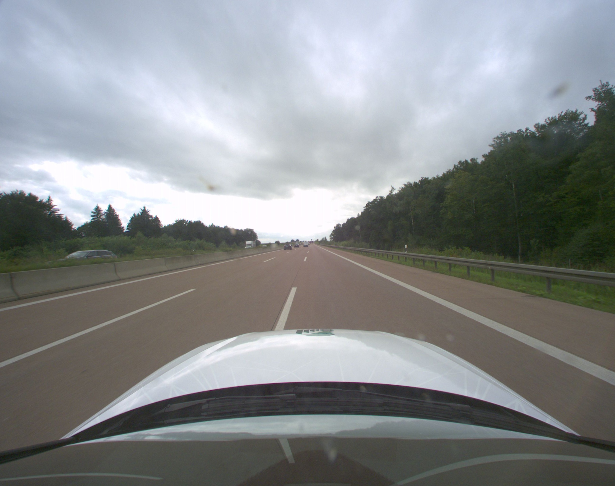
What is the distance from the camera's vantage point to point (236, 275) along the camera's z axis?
11.2 meters

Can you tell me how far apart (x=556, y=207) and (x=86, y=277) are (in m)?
61.5

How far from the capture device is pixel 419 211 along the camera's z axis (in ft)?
224

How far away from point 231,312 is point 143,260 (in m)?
10.0

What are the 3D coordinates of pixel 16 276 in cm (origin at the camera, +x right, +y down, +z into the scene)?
(-888, 103, 691)

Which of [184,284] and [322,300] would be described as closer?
[322,300]

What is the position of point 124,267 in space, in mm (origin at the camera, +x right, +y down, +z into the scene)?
(-8882, 1196, 10893)

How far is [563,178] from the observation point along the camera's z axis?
141 feet

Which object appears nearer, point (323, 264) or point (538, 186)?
point (323, 264)

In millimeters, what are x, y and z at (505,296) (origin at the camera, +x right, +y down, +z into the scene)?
(5252, 1463, 6240)

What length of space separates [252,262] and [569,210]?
51475 millimetres

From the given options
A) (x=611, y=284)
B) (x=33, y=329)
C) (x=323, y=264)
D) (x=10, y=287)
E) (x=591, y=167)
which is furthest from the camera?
(x=591, y=167)

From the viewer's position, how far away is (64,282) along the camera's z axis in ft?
27.0

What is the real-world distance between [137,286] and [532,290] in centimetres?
1317

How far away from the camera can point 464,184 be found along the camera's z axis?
5240 cm

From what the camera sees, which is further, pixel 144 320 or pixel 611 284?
pixel 611 284

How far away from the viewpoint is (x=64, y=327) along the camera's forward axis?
171 inches

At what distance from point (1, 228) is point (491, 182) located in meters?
110

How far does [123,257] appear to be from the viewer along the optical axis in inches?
476

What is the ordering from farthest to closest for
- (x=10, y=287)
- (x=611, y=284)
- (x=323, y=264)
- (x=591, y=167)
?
(x=591, y=167), (x=323, y=264), (x=10, y=287), (x=611, y=284)

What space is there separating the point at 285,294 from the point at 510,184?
58.3 meters

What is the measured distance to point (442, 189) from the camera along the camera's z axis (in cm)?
7793

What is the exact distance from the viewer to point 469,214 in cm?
5208
